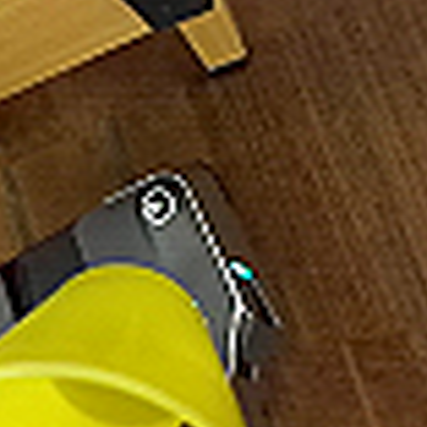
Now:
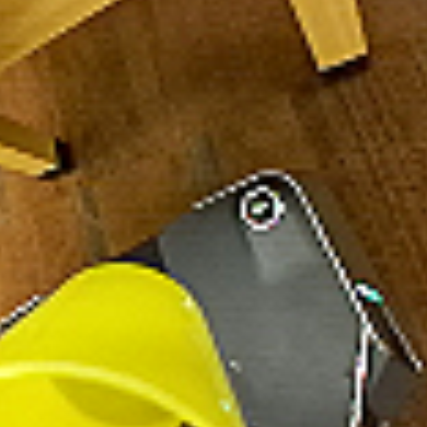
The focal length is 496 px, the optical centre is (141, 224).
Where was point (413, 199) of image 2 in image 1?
[283, 181]
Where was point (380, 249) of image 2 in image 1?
[258, 221]
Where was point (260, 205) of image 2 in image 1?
[157, 203]
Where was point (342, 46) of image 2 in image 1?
[225, 52]
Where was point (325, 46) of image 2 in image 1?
[209, 52]
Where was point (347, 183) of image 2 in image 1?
[233, 165]
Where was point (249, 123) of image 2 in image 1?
[151, 109]
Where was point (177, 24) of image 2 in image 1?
hidden
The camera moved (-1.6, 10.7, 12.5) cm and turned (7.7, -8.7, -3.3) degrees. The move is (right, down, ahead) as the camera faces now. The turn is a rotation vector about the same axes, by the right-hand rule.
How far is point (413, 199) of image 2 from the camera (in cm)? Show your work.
In image 1: (283, 181)
Lens distortion: small
Without the rotation = (283, 181) rotated by (-7.7, 8.7, 3.3) degrees = (369, 258)
Parallax in y = 258 − 199 = 59 px
Pixels from centre = 258 − 224 = 34 px
Depth = (focal length × move down − pixels from centre × move ahead) / parallax = (496 × 10.7 − 34 × 12.5) / 59 = (5307.2 − 425) / 59 = 4882.2 / 59 = 82.7 cm
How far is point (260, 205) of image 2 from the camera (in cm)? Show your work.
In image 1: (157, 203)
Lens distortion: small
Without the rotation = (157, 203) rotated by (-7.7, 8.7, 3.3) degrees = (233, 273)
Parallax in y = 273 − 205 = 68 px
Pixels from centre = 273 − 224 = 49 px
Depth = (focal length × move down − pixels from centre × move ahead) / parallax = (496 × 10.7 − 49 × 12.5) / 68 = (5307.2 − 612.5) / 68 = 4694.7 / 68 = 69.0 cm
